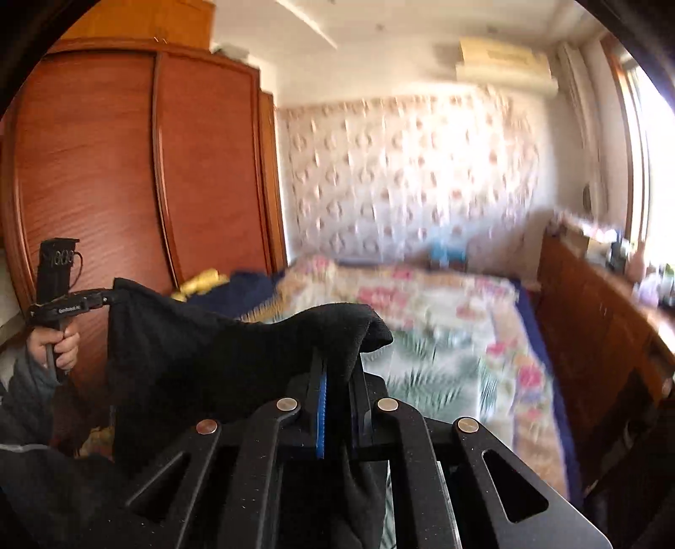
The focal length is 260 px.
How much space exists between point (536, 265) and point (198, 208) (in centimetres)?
250.1

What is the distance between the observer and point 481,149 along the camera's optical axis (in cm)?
166.7

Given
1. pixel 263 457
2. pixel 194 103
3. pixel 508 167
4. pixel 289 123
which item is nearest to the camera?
pixel 263 457

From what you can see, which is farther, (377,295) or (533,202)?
(533,202)

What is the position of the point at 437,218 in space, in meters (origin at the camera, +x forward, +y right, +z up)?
(2.053, 0.834, 0.582)

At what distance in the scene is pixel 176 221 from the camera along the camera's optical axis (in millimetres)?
981

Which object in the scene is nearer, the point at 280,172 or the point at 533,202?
the point at 533,202

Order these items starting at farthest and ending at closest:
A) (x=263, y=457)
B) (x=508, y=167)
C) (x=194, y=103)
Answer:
(x=508, y=167) → (x=194, y=103) → (x=263, y=457)

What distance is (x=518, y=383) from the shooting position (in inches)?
26.39

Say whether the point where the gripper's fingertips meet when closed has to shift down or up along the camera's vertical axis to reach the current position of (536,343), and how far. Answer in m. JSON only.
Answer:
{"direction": "down", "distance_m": 0.213}

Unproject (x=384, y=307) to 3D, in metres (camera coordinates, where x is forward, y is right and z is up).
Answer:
(1.257, 0.224, -0.090)

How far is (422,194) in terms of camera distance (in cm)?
201.5

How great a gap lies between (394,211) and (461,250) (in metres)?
0.66

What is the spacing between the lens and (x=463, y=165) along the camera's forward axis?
5.862 feet

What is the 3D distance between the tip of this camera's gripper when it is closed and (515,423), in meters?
0.70

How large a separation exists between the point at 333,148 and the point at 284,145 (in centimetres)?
51.5

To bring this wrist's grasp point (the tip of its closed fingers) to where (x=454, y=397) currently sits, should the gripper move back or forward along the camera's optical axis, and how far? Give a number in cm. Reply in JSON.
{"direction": "forward", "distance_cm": 27.6}

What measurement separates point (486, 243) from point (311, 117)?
189.7 centimetres

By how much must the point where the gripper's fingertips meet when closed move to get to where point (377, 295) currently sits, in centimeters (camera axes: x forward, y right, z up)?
(124.3, 20.7, 0.0)

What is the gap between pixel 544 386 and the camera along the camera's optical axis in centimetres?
63.0

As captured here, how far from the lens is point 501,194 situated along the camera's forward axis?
5.729 ft

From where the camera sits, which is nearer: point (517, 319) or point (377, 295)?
point (517, 319)

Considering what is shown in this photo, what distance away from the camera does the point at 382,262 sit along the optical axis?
239.1 centimetres

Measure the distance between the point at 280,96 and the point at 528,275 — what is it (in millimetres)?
2831

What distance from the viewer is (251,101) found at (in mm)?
1239

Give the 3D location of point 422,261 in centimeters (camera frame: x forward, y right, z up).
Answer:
(221.2, 74.1, 23.9)

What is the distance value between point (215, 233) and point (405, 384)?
117.2 cm
